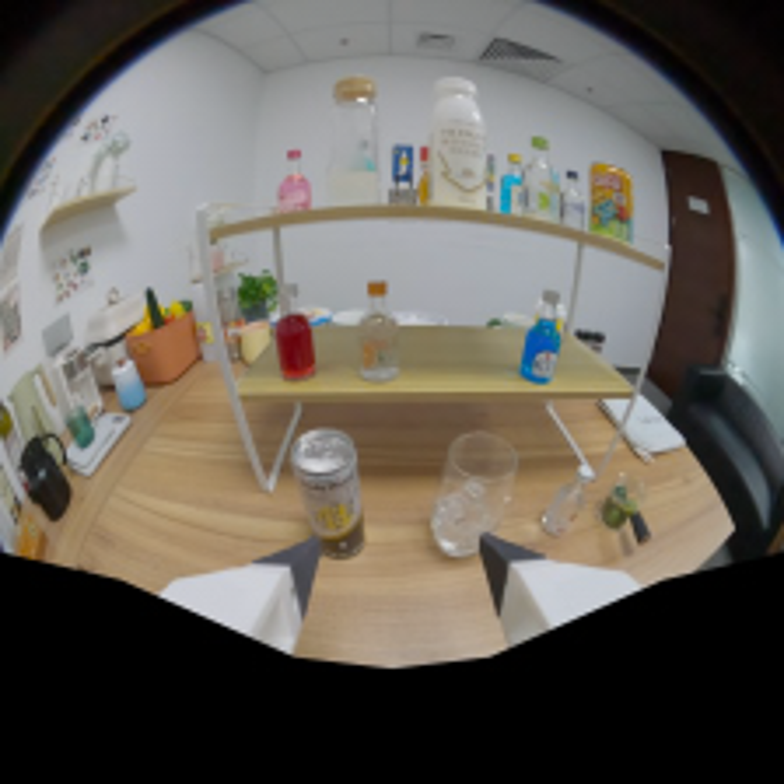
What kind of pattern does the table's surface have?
Wood grain
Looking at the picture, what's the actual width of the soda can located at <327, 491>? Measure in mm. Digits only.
48
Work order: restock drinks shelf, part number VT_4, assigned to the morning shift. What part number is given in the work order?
The part number is VT_4.
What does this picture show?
A robot gripper faces a wooden table with a can and a glass of ice in front of a two-level shelf holding assorted bottles.
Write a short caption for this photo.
A gripper reaches toward a drink station with colorful bottles on a shelf.
